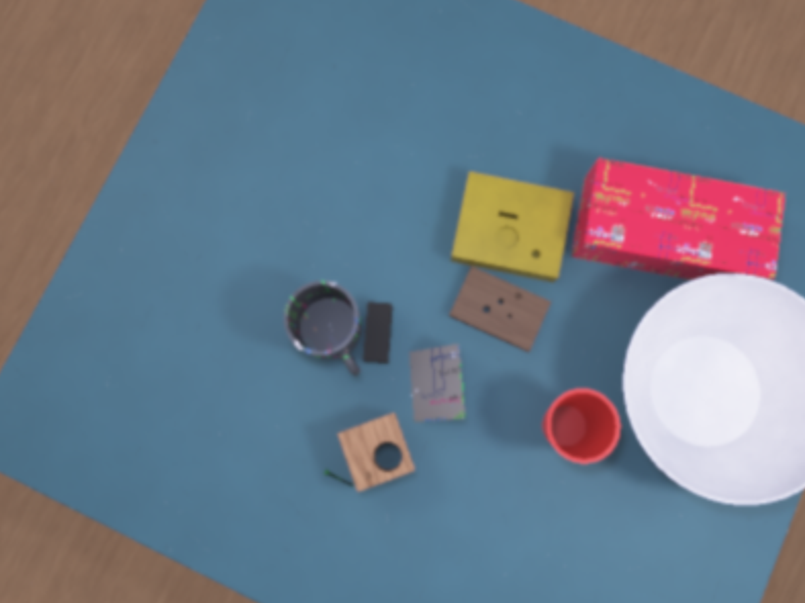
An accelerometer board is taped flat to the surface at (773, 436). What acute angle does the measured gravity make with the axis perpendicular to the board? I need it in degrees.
57
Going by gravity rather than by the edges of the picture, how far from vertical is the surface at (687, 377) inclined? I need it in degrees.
90
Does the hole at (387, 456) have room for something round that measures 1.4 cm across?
Yep.
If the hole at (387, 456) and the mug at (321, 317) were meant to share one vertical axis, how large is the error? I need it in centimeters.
15.4
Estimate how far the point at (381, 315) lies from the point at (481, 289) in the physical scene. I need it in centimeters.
11.6
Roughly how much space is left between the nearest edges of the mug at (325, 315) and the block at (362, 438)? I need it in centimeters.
5.0
